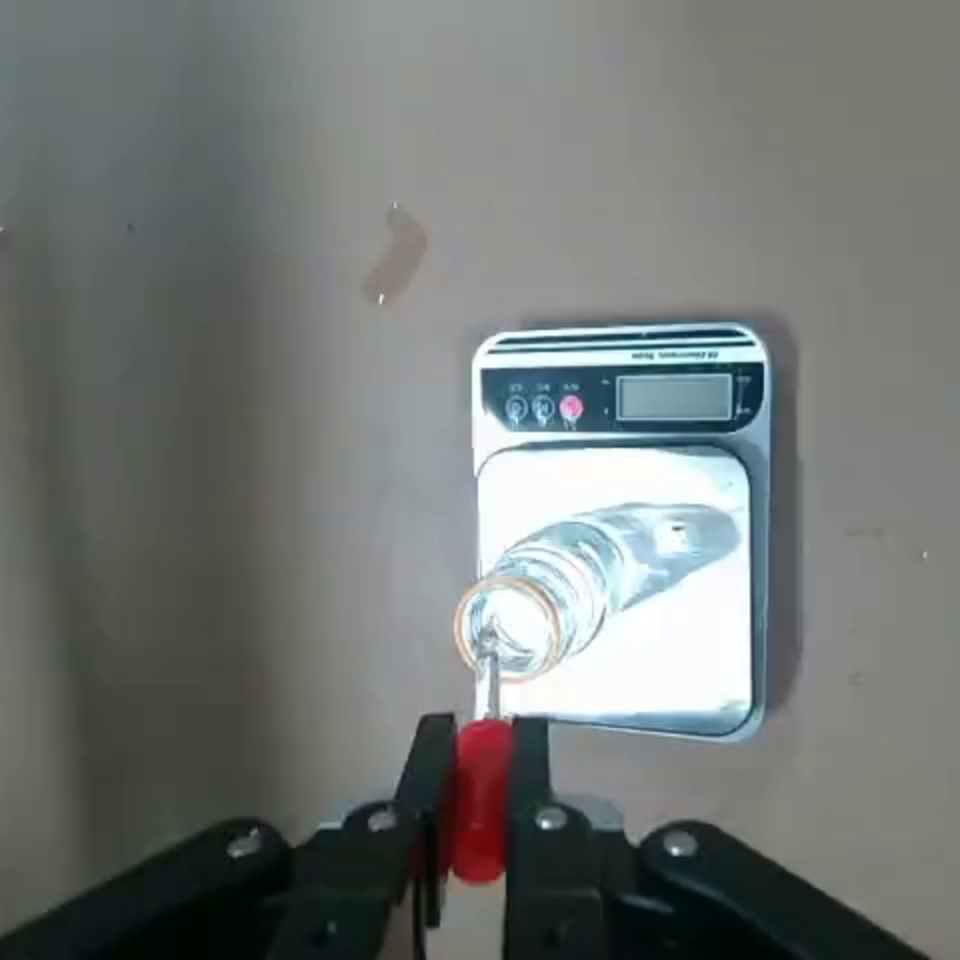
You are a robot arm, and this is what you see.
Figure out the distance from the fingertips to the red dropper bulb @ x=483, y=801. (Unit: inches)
about 0.9 inches
